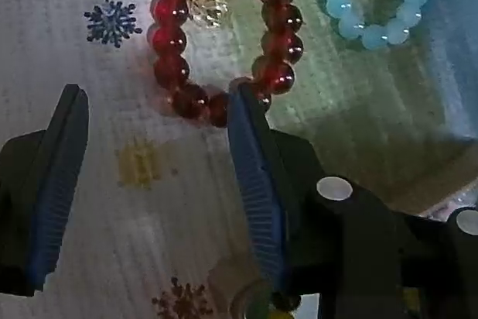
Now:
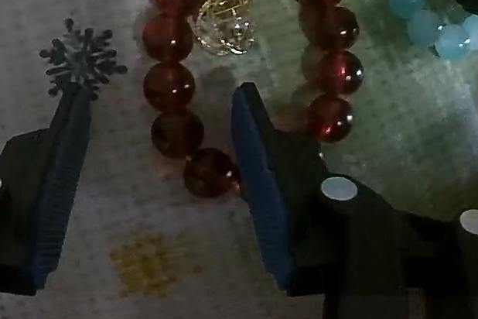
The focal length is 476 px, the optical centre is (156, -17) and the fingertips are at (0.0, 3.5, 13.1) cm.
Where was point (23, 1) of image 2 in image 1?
out of view
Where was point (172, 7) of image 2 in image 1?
out of view
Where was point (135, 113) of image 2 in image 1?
[144, 58]
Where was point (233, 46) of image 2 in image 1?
[214, 21]
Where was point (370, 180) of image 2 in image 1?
[308, 129]
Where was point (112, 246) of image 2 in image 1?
[117, 146]
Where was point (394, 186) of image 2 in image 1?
[327, 137]
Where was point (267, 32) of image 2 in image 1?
[239, 17]
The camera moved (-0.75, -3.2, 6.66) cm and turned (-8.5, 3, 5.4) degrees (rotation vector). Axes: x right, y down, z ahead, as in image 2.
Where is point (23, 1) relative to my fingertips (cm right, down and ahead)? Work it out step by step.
Same point in image 1: out of view, so can't triangulate
Estimated depth ≈ 13.1 cm
Right of the camera = (x - centre x) · depth / focal length = (23 - 156) · 13.1 / 476 = -3.7 cm
Down from the camera = (y - centre y) · depth / focal length = (1 - (-17)) · 13.1 / 476 = 0.5 cm
Offset = (right, down, depth) - fingertips = (-3.7, 0.5, 13.1) - (0.0, 3.5, 13.1) = (-3.7, -3.0, 0.0) cm
Would the fingertips close on that exact spot? no
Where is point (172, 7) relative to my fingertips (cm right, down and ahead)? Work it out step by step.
Same point in image 1: out of view, so can't triangulate
Estimated depth ≈ 12.9 cm
Right of the camera = (x - centre x) · depth / focal length = (172 - 156) · 12.9 / 476 = 0.4 cm
Down from the camera = (y - centre y) · depth / focal length = (7 - (-17)) · 12.9 / 476 = 0.7 cm
Offset = (right, down, depth) - fingertips = (0.4, 0.7, 12.9) - (0.0, 3.5, 13.1) = (0.4, -2.8, -0.2) cm
Would the fingertips close on that exact spot? no
